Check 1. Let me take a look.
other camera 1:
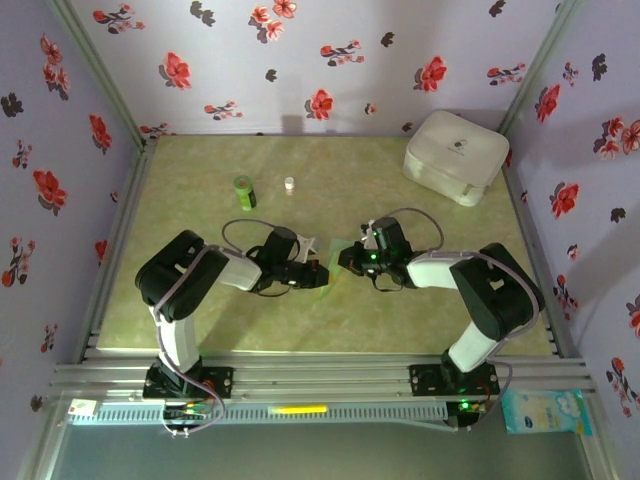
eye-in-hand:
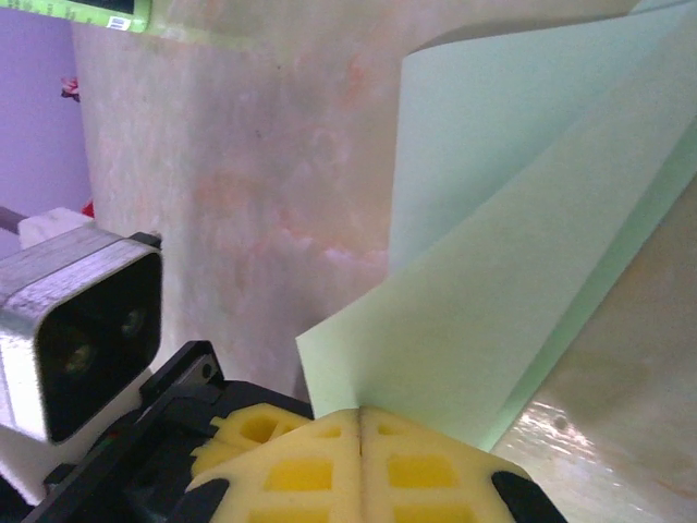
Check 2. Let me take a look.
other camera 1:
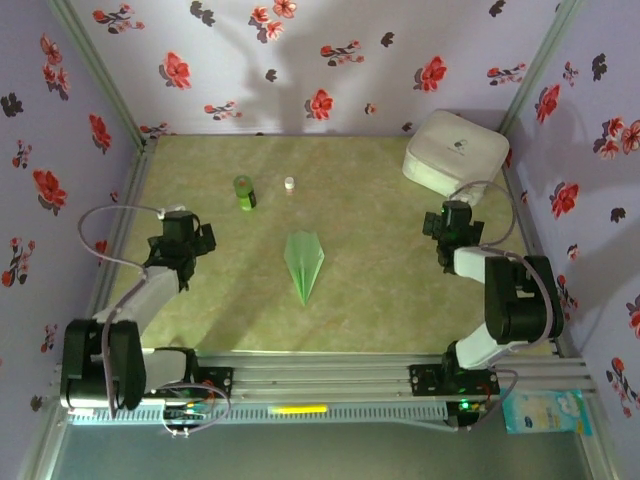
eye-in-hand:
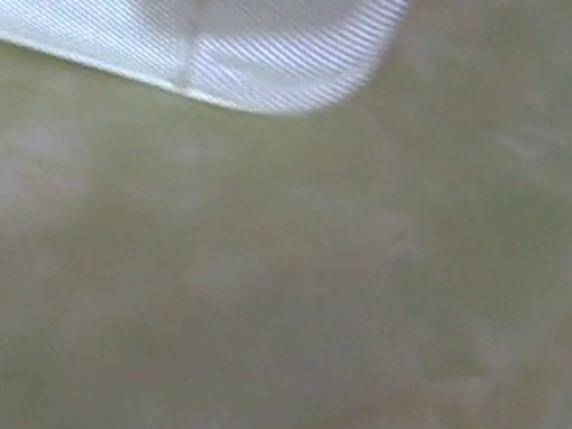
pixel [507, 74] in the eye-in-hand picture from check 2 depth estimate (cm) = 23
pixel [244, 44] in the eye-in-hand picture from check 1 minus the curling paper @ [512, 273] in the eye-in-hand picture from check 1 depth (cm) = 10
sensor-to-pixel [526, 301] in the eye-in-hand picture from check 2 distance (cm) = 20
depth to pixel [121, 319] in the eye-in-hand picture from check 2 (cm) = 16
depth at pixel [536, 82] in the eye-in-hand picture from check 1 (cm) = 9
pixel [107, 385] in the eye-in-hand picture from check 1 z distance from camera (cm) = 11
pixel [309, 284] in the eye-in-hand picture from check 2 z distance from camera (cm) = 18
